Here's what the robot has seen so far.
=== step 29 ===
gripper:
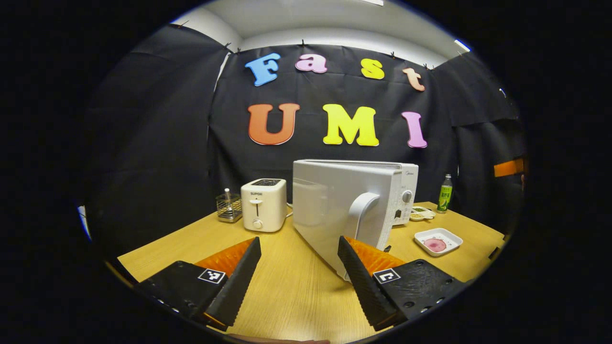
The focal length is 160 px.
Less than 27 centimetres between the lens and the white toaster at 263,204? No
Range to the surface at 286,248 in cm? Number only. 33.0
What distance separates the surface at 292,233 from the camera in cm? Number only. 41.7
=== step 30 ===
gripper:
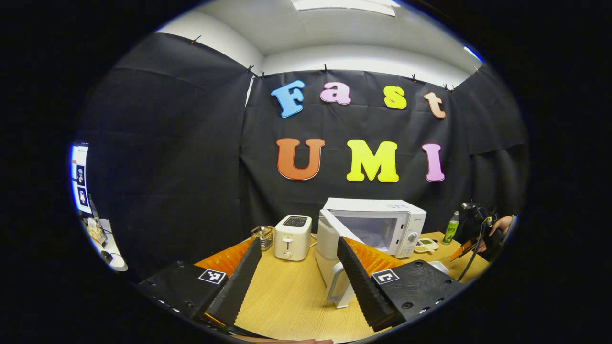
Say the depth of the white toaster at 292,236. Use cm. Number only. 46.2
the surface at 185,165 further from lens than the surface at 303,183 No
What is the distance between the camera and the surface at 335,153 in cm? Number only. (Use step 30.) 88.4
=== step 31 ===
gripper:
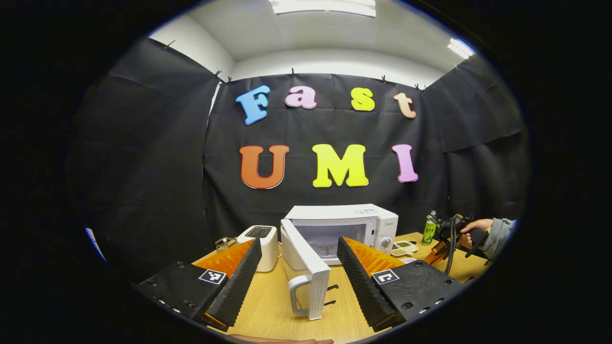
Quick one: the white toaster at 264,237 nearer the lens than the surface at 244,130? Yes
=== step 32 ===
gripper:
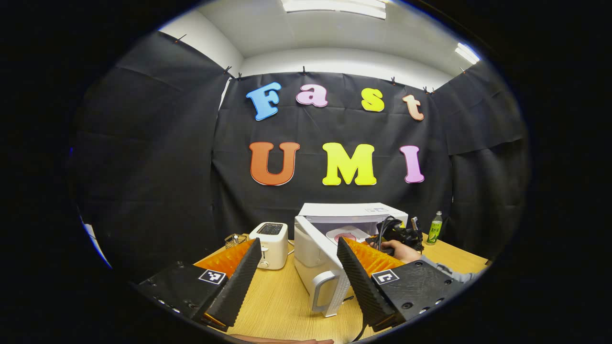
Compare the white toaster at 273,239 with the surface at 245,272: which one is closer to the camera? surface at 245,272
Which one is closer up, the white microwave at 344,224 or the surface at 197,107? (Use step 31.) white microwave at 344,224
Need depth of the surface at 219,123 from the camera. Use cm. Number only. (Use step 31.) 82.6
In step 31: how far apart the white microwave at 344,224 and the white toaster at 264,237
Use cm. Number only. 26.9
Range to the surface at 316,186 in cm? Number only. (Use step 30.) 87.6
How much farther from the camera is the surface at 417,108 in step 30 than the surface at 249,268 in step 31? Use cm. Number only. 66.5
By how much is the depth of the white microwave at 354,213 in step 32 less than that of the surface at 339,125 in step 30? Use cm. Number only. 39.6
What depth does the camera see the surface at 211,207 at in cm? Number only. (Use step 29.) 74.5
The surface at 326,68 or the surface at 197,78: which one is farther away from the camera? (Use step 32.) surface at 326,68
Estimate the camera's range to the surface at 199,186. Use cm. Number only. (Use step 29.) 67.4
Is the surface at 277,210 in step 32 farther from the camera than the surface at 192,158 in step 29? Yes
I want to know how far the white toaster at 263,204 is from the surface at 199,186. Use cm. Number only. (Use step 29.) 53.0
